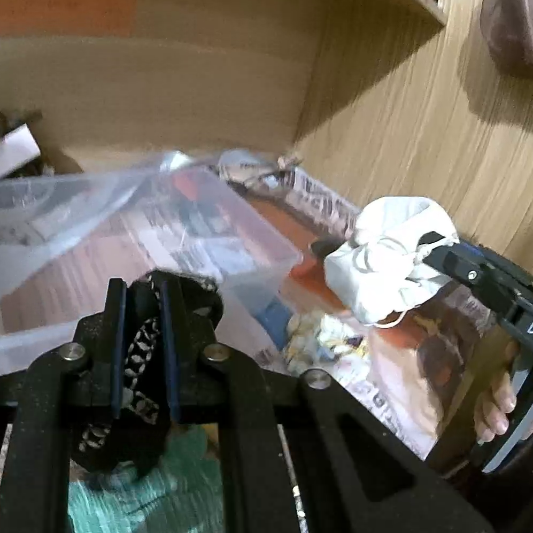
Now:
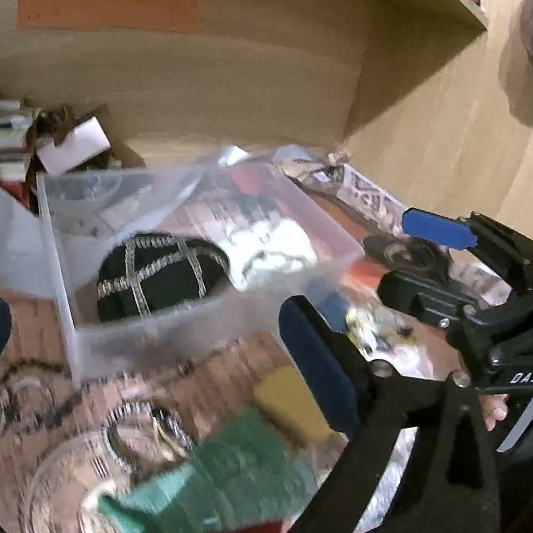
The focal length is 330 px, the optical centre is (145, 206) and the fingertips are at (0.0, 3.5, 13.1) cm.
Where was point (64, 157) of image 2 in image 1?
out of view
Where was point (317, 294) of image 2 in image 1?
[256, 301]
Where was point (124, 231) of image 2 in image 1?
[56, 239]
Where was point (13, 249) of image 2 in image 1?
out of view
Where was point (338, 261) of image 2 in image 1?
[277, 267]
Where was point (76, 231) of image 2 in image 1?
[7, 239]
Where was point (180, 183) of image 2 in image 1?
[116, 190]
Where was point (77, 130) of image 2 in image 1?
[7, 137]
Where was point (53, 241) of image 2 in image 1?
out of view
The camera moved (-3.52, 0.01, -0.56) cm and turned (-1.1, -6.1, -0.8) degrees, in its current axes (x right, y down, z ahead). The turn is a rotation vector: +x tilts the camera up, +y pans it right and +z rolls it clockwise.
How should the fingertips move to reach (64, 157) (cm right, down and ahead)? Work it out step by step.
Same point in image 1: out of view, so can't triangulate
Depth ≈ 32.8 cm
Right of the camera ≈ -8.3 cm
Down from the camera ≈ -5.0 cm
From the fingertips = (right, down, depth) - fingertips = (-8.3, -5.0, 32.8) - (0.0, 3.5, 13.1) = (-8.3, -8.5, 19.7) cm
If I closed now, would that point be between the fingertips? no
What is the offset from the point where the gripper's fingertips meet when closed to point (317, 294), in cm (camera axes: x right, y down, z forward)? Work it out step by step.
Same point in image 1: (256, 301)
Lens distortion: too large to triangulate
Depth ≈ 26.5 cm
Right of the camera ≈ 15.8 cm
Down from the camera ≈ 8.0 cm
From the fingertips = (right, down, depth) - fingertips = (15.8, 8.0, 26.5) - (0.0, 3.5, 13.1) = (15.8, 4.5, 13.4) cm
If I closed now, would that point be between the fingertips? no
